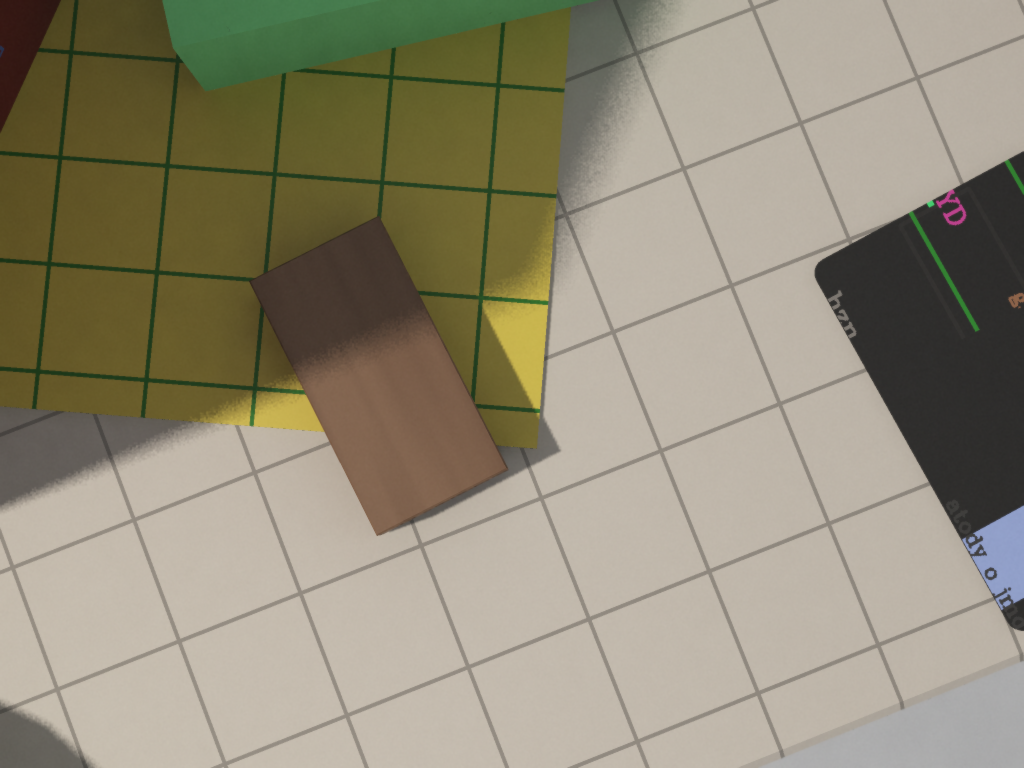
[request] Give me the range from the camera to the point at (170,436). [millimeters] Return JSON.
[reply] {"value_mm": 303}
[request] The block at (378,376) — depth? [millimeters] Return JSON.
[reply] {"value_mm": 288}
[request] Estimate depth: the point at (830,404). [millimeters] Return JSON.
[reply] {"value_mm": 303}
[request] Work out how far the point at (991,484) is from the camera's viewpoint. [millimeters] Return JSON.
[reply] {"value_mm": 301}
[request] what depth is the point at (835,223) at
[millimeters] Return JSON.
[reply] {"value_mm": 306}
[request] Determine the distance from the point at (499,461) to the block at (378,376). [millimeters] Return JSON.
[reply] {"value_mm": 29}
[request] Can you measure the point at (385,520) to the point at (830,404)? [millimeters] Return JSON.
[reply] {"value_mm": 94}
